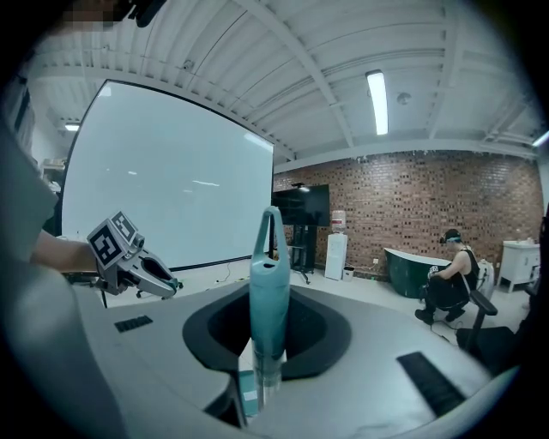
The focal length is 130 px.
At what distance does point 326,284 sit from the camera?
1.937 metres

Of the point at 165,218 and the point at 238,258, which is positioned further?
the point at 238,258

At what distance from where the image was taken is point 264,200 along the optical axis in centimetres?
90.7

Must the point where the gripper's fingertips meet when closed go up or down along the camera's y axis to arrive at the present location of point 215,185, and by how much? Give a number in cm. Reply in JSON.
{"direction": "up", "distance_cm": 22.4}

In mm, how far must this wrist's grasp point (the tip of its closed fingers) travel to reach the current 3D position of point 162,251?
595

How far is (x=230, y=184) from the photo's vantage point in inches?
27.57

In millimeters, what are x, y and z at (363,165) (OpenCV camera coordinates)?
(1793, -1040, 2099)

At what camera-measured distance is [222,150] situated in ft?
2.101

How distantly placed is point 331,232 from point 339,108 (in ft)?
7.260

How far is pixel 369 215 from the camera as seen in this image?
205.3cm

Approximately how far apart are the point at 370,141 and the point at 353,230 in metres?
1.826

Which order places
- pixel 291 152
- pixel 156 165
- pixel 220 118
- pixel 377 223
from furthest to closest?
pixel 291 152 > pixel 377 223 > pixel 220 118 > pixel 156 165

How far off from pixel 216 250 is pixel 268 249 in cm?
40.0

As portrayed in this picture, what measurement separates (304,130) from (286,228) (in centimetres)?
225.7

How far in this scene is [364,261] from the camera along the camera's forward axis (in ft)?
6.725

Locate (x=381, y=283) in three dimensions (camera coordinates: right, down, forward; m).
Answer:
(1.943, 1.157, 1.721)

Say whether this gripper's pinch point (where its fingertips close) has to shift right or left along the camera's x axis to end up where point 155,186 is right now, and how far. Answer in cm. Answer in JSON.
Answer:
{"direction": "left", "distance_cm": 47.7}

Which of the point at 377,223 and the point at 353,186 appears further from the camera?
the point at 353,186

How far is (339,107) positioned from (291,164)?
1905mm

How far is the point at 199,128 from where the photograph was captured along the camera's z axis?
523mm

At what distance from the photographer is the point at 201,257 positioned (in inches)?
23.44

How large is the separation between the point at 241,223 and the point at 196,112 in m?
0.669

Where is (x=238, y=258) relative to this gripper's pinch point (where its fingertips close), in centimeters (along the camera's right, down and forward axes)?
(-19.5, 19.7, 65.7)

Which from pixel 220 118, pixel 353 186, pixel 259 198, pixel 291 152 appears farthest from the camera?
pixel 291 152

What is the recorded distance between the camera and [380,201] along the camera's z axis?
1918 mm

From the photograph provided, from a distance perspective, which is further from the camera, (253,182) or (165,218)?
(253,182)

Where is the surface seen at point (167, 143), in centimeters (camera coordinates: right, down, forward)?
(-46.0, -33.1, 42.9)
